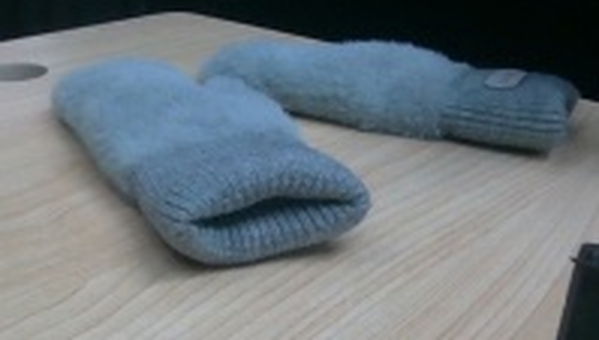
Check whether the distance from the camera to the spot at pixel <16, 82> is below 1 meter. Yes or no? Yes
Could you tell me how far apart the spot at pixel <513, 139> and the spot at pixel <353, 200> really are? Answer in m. 0.154
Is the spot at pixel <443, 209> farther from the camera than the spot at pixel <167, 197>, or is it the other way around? spot at pixel <443, 209>
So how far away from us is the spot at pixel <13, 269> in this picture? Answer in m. 0.228
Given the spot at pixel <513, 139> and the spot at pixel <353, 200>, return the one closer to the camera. spot at pixel <353, 200>
